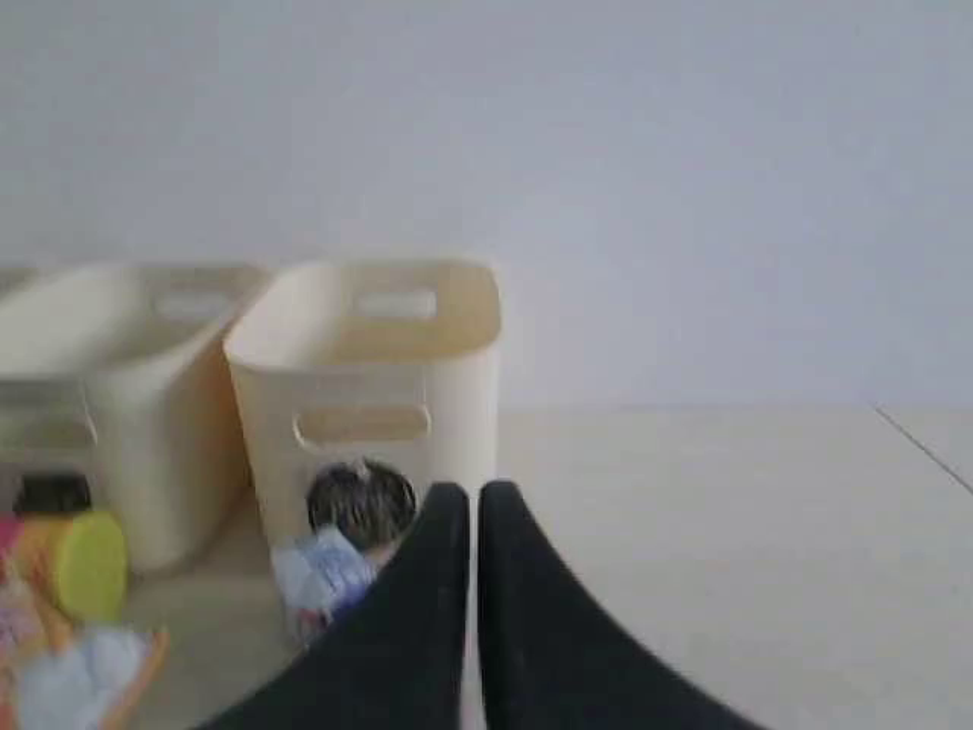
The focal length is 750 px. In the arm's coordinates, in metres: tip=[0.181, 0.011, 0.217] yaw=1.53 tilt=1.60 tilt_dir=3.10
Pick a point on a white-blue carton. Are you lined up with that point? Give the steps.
White-blue carton: at (320, 577)
Spot straight below the gripper: below the picture
Gap right in the picture: about -0.098 m
Gap up in the picture: about 0.241 m
Picture right, in the arm's axes = (cos(yaw), sin(yaw)) = (cos(1.53), sin(1.53)) = (0.041, 0.999)
Picture up, in the arm's axes = (-sin(yaw), cos(yaw)) = (-0.999, 0.041)
Move = gap right * picture right + gap up * picture up = -0.098 * (0.041, 0.999) + 0.241 * (-0.999, 0.041) = (-0.245, -0.088) m
Goal = tip + move = (0.181, 0.011) + (-0.245, -0.088) = (-0.064, -0.077) m
Distance to move = sqrt((-0.245)^2 + (-0.088)^2) = 0.260 m
Lined up (within 0.02 m)? 0.260 >= 0.02, so no
